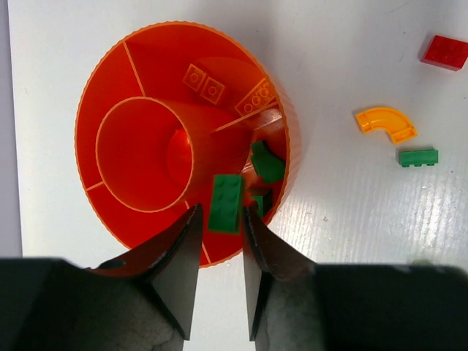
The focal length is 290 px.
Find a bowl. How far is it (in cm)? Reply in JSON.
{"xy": [110, 59], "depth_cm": 18.0}
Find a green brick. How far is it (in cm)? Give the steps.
Position in the image: (225, 204)
Endpoints: (222, 232), (230, 174)
Apparent size = √((230 - 222)² + (232 - 174)²) = 59 px
Actual size ≈ 3.1 cm
Depth = focal length × actual size / apparent size = 290 × 3.1 / 59 = 15.2 cm
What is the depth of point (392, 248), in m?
0.226
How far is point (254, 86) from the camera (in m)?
0.212
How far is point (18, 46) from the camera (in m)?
0.329
